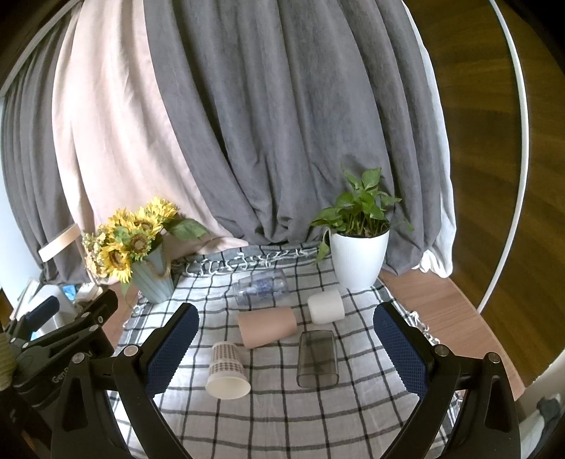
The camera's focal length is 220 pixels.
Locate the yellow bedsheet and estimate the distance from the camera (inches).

Yellow bedsheet not found.

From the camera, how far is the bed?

No bed visible.

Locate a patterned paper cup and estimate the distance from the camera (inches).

[226, 367], 11.6 inches

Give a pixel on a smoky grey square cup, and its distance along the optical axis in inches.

[316, 357], 14.2 inches

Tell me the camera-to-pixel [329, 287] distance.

20.8 inches.

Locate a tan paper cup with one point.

[267, 325]

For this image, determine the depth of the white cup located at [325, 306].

15.9 inches.

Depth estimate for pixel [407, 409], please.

9.0 inches.

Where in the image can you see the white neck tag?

Not in frame.

